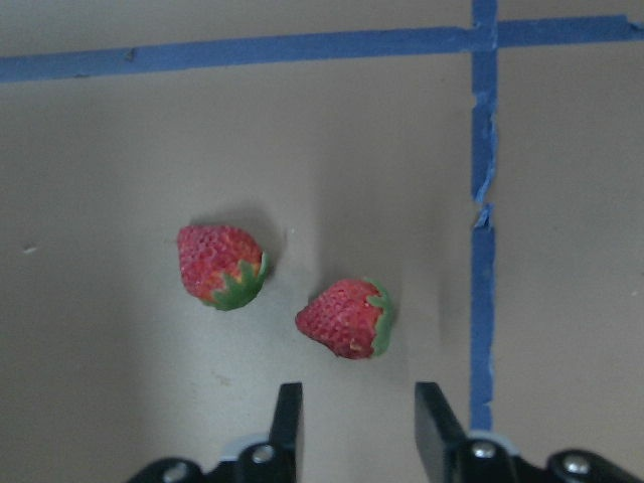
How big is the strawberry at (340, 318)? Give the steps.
Actual size ≈ 3.7 cm
Opposite edges: (296, 318), (391, 318)
Size in the image = 391 - 296 = 95 px
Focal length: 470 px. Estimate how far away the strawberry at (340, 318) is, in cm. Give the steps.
Distance = focal length * actual size / size in the image = 470 * 3.7 / 95 = 18.3 cm
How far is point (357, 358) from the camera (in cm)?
17.3
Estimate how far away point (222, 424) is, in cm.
20.1
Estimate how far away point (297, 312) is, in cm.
19.5
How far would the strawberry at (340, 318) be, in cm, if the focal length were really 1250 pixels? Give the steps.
Distance = focal length * actual size / size in the image = 1250 * 3.7 / 95 = 48.7 cm
